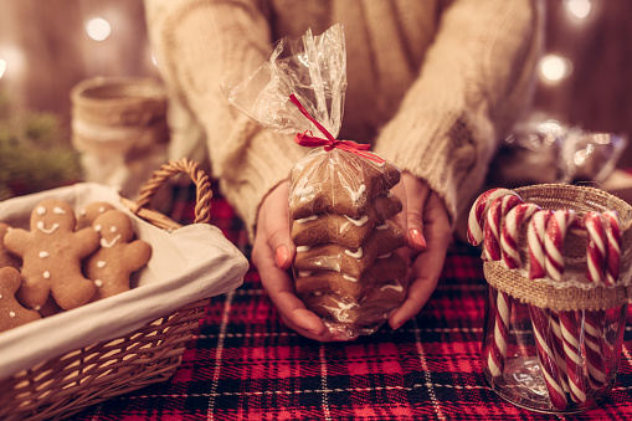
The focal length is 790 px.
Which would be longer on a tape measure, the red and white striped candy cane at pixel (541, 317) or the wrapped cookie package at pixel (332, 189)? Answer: The wrapped cookie package.
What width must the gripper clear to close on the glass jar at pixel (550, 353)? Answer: 9.7 centimetres.
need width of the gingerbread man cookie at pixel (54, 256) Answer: 7.1 centimetres.
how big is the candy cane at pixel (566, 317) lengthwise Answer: 12.5 centimetres.
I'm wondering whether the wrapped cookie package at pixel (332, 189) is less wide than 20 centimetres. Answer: Yes.
